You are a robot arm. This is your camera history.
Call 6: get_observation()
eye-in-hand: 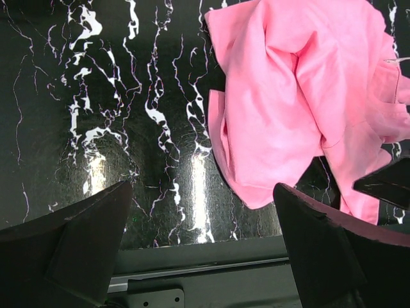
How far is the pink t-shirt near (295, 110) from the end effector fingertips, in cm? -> 25.2
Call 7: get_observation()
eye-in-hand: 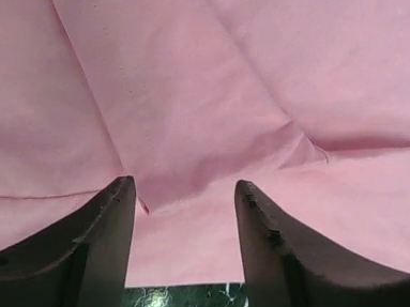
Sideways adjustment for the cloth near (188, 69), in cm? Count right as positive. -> +0.1
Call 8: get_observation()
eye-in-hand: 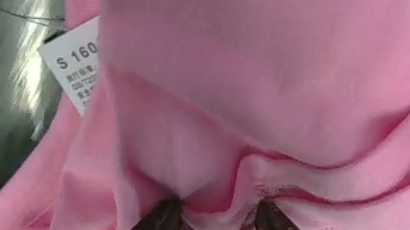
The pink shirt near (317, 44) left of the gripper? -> no
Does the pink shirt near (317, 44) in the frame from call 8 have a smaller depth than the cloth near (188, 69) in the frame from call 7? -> yes
